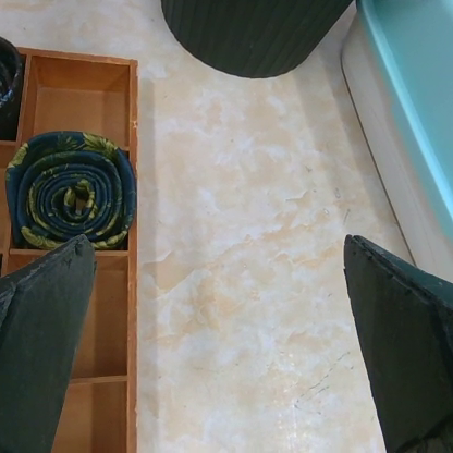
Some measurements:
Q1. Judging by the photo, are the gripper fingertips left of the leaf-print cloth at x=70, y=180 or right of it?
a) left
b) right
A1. b) right

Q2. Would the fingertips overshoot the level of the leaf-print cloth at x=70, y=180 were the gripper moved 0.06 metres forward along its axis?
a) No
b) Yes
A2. a) No

